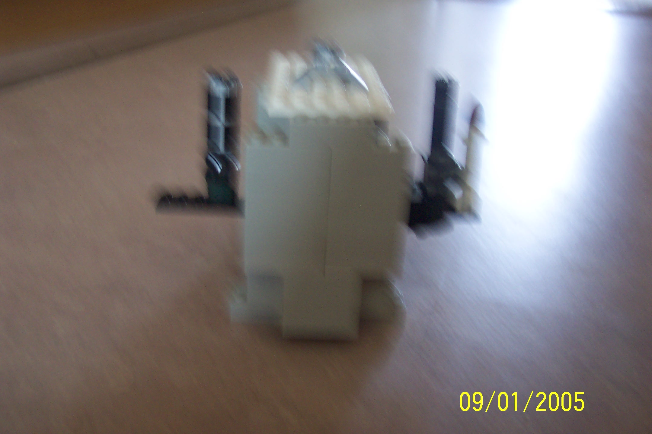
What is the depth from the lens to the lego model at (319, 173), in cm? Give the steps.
Edges: (157, 202), (478, 202)
Real size parallel to the image plane ≈ 14.6 cm
Size in the image = 478 - 157 = 321 px
Focal length ≈ 690 px
Depth = focal length * real size / size in the image = 690 * 14.6 / 321 = 31.4 cm
